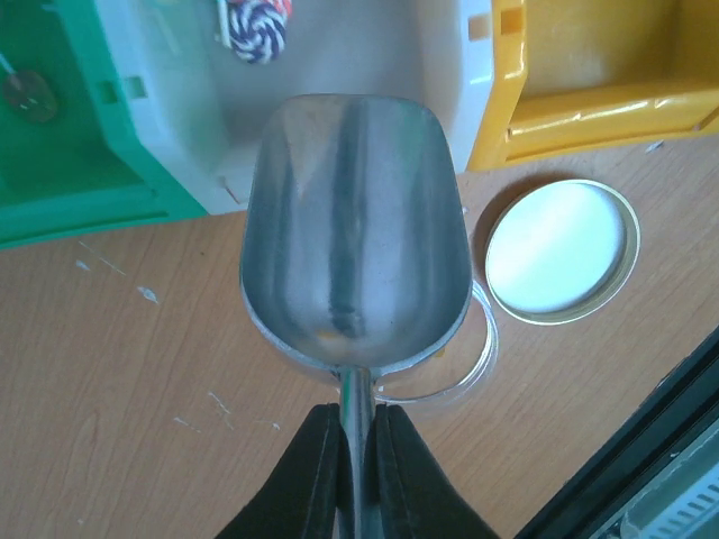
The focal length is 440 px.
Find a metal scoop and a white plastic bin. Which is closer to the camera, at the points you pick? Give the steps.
Metal scoop: pixel (355, 274), depth: about 11.4 cm
White plastic bin: pixel (200, 103), depth: about 18.9 cm
Comparison: 11.4 < 18.9
Answer: metal scoop
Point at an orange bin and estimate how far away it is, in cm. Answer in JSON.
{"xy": [595, 73], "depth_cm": 21.3}
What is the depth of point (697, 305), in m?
0.270
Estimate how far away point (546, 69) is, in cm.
21.3
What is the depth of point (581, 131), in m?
0.188
